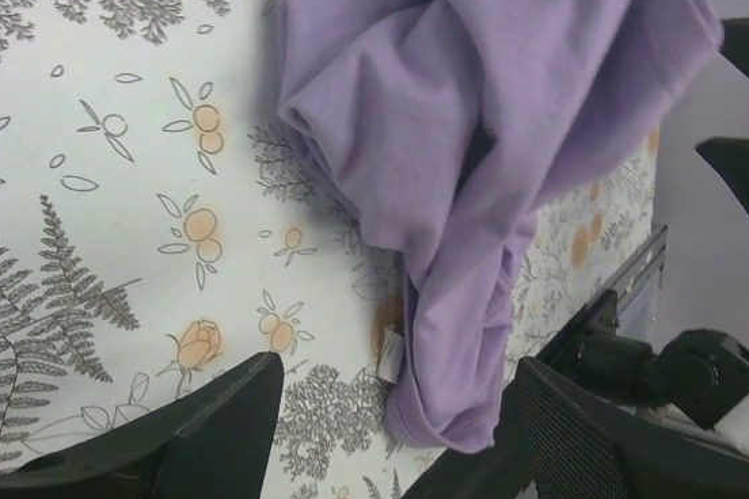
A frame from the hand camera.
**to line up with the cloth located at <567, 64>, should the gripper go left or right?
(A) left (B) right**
(B)

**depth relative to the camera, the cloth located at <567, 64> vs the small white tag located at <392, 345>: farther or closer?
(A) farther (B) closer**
(B)

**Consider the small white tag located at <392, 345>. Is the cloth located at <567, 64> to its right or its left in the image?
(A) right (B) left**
(A)

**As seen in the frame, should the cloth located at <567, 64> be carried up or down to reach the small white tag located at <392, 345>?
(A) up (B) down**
(B)

